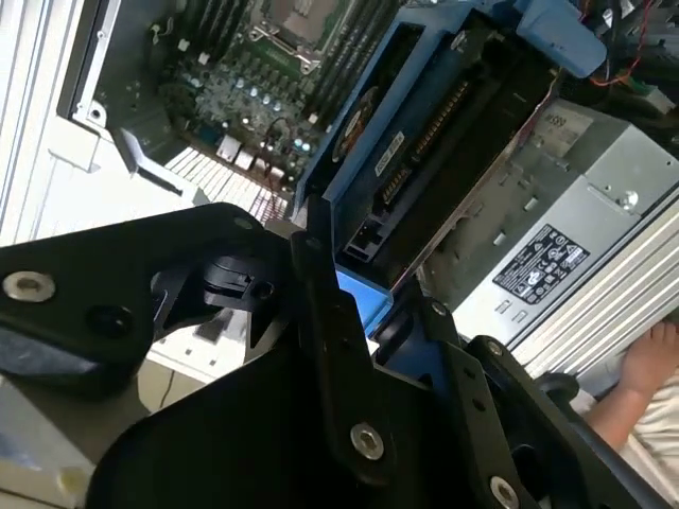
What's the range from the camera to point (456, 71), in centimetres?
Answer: 11.5 cm
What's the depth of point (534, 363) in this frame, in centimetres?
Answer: 62.0 cm
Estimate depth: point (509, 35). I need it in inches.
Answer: 4.3 in
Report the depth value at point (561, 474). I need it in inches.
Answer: 3.3 in
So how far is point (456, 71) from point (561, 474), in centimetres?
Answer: 10.1 cm
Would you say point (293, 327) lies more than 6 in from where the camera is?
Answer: nope
